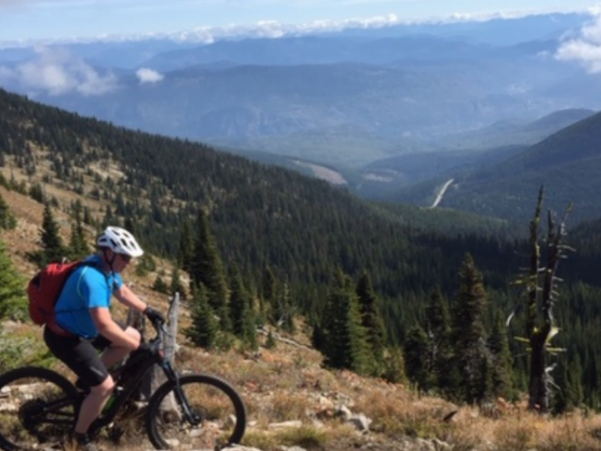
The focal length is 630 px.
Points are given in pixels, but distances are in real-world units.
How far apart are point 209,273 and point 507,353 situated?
31.1 meters

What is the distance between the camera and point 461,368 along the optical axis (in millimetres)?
52293

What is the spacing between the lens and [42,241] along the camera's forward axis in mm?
51008

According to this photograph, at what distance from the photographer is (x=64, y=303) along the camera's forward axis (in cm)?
668

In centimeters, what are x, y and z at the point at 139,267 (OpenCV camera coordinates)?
(-1699, 450, 6552)

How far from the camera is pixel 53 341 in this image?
6840 millimetres

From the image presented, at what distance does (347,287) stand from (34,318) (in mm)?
48355

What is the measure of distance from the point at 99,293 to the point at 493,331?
58541mm

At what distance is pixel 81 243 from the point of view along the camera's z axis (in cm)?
4922

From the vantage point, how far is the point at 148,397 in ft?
26.6

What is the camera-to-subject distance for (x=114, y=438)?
797 centimetres

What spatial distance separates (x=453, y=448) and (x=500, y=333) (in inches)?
2122

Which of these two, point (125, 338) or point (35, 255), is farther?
point (35, 255)

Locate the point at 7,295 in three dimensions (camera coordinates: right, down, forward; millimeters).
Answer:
(-8291, 1986, 17388)

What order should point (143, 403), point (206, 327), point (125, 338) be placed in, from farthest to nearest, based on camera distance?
point (206, 327), point (143, 403), point (125, 338)

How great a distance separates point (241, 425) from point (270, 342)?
48.3 metres

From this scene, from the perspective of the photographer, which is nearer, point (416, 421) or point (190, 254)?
point (416, 421)

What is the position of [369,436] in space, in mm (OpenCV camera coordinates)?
(1089, 3357, 9867)

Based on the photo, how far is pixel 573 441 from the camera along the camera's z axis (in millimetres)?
8776

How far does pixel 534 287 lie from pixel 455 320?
29.3 meters

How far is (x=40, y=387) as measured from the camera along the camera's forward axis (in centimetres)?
788

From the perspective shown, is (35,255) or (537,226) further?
(35,255)

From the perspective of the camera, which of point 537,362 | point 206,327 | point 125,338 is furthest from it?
point 206,327
